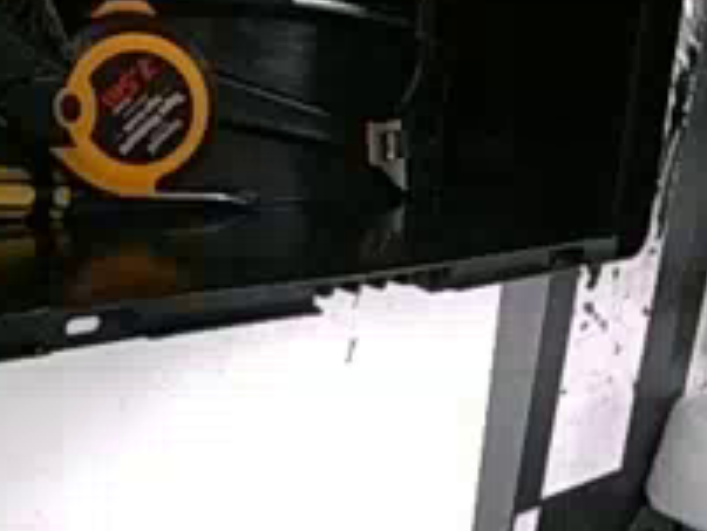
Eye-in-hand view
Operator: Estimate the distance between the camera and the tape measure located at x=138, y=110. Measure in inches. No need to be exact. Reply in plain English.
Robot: The z-distance from the camera to the tape measure located at x=138, y=110 is 13 in.
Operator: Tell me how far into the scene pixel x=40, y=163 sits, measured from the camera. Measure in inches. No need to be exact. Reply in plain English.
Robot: Measured from the camera, pixel x=40, y=163 is 13 in away.
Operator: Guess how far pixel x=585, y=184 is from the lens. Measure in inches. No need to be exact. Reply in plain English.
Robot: The range from the camera to pixel x=585, y=184 is 16 in.
